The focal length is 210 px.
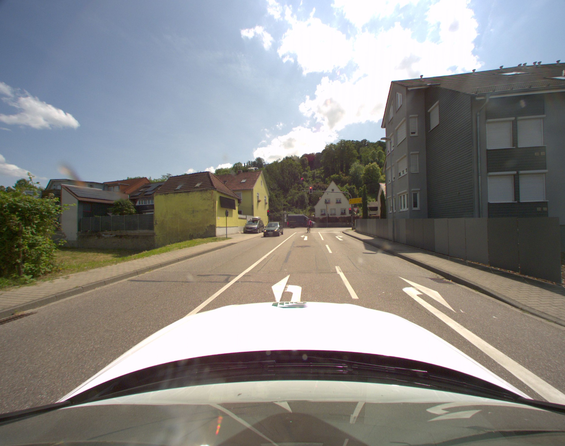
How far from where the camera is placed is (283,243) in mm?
14406

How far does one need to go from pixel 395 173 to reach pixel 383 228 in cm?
543

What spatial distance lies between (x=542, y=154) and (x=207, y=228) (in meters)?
22.9

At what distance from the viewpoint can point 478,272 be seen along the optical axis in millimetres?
5711

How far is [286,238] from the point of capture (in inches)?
697

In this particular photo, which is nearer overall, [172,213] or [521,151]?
[521,151]

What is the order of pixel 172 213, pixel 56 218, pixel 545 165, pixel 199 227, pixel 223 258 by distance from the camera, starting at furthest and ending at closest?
pixel 172 213
pixel 199 227
pixel 545 165
pixel 223 258
pixel 56 218

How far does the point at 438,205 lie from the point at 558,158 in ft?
16.8

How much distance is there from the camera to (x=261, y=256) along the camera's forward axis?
30.2ft

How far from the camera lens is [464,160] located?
11.2 meters

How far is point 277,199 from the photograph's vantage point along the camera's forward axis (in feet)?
219

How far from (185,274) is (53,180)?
5026 centimetres

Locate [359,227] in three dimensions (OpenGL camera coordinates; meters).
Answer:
(8.03, -0.65, -23.14)

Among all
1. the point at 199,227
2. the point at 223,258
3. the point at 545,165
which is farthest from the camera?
the point at 199,227

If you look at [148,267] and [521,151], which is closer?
[148,267]

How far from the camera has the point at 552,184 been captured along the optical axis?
1012 cm

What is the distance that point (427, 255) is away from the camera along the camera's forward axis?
27.3 ft

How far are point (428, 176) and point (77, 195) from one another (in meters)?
42.7

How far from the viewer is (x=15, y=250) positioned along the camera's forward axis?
519 centimetres

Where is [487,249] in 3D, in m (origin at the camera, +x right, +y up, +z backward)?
(6.01, -0.80, -6.32)

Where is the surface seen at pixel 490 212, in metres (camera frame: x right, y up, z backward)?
(10.09, 0.47, -10.45)

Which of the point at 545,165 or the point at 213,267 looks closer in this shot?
the point at 213,267

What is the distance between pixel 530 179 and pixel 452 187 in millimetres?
2986
